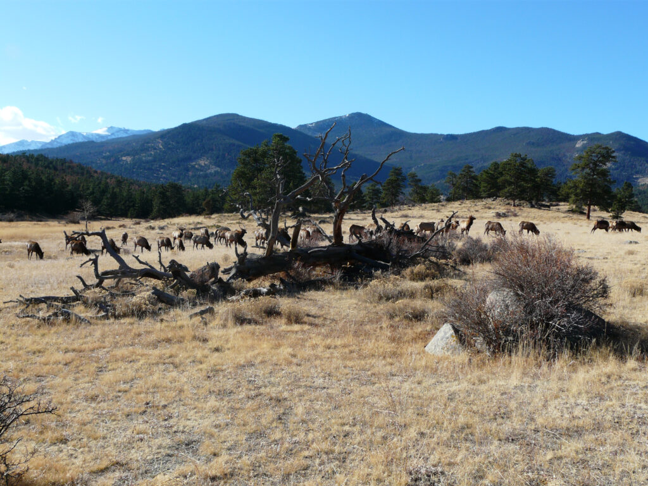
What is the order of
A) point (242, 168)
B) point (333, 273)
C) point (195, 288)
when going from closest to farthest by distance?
point (195, 288) → point (333, 273) → point (242, 168)

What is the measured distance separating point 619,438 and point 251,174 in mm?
46667

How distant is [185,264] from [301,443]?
12.8 m

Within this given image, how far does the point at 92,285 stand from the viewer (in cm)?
1049

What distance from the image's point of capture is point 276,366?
5980 mm

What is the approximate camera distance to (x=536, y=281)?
6508mm

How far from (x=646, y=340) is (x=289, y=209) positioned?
146ft

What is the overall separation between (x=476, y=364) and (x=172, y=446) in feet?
13.6

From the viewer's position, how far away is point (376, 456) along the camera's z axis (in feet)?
12.0

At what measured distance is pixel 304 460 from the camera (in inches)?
144

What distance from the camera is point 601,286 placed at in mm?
7340

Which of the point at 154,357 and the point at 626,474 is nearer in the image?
the point at 626,474

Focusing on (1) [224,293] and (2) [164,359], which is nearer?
(2) [164,359]

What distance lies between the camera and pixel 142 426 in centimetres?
431

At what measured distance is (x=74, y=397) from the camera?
16.2ft

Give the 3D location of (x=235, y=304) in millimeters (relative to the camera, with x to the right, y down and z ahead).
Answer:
(-1972, 1354, 9203)

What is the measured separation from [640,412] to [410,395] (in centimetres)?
242

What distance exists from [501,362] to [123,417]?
4.88 m

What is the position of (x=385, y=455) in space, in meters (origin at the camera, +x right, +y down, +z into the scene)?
(0.55, 1.89, 3.69)

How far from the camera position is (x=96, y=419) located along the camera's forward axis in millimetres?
4422

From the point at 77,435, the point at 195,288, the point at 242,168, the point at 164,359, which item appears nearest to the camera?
the point at 77,435

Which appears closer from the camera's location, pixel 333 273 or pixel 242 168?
pixel 333 273

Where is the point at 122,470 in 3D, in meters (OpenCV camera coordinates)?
(-1.73, 1.96, 3.57)
